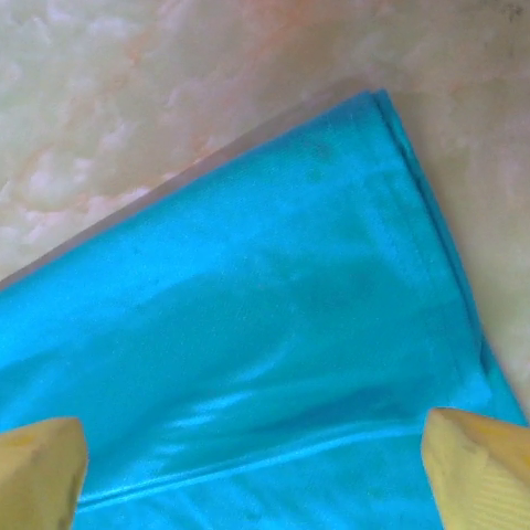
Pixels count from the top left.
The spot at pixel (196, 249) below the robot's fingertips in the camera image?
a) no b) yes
a
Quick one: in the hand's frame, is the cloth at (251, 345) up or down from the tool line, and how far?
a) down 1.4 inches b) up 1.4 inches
a
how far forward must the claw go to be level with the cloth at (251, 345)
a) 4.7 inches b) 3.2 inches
b
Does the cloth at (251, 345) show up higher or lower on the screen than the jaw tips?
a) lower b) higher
b
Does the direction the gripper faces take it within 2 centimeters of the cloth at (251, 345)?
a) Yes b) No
b
